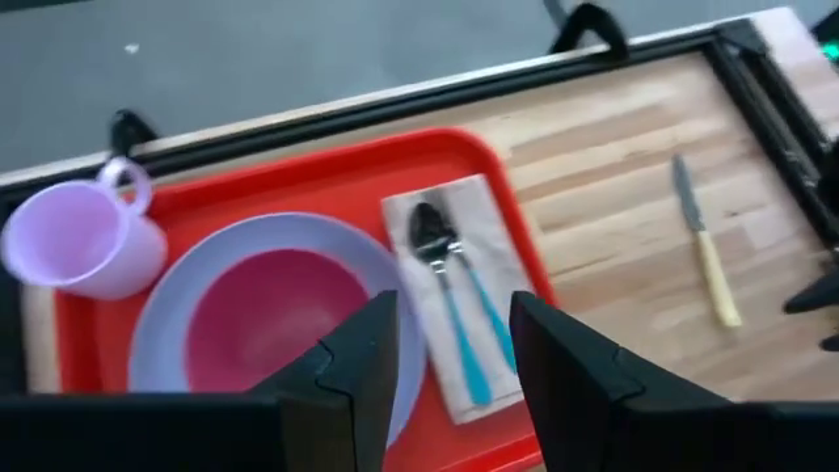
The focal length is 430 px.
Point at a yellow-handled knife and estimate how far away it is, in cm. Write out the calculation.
Location: (703, 243)
Edge pixels: (672, 158), (731, 328)
Apparent size = √((731 - 672)² + (328 - 158)²) = 180 px
Physical size ≈ 21.4 cm
Depth = focal length · physical size / apparent size = 430 · 21.4 / 180 = 51.1 cm
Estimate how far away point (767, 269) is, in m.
0.504
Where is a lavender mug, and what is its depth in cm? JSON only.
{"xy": [79, 239], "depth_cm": 38.9}
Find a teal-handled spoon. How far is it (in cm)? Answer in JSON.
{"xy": [428, 231], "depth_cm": 44.4}
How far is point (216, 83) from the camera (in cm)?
147.6
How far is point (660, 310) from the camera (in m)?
0.470
